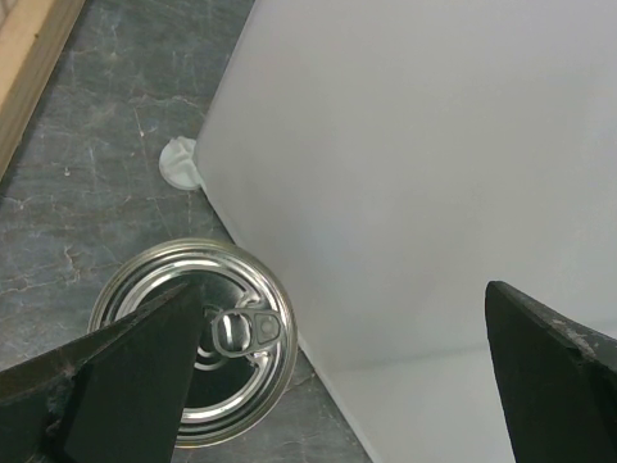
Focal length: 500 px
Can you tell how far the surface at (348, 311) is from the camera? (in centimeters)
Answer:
approx. 26.1cm
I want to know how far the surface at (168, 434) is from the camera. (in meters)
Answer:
approx. 0.125m
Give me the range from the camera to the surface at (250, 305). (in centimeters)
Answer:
approx. 22.4cm
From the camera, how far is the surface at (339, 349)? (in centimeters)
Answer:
approx. 29.1cm
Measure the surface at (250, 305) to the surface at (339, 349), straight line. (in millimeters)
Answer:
approx. 87mm
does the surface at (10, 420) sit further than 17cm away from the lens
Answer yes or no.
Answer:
no
